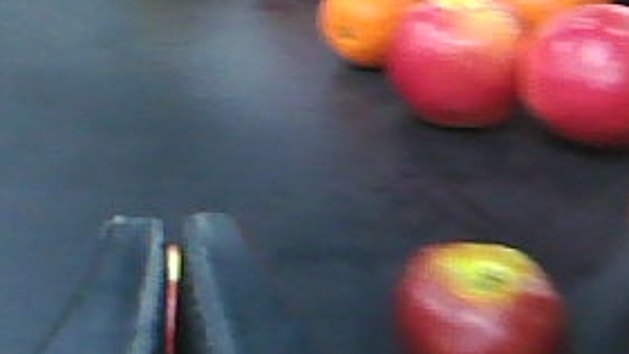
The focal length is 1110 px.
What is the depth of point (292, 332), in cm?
9.1
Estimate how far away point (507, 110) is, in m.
0.75
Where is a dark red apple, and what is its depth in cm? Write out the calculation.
Pixel: (480, 317)
Edges: (399, 340), (565, 340)
Apparent size = 565 - 399 = 166 px
Actual size: about 6.7 cm
Depth = focal length * actual size / apparent size = 1110 * 6.7 / 166 = 44.8 cm
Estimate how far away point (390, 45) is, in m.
0.77
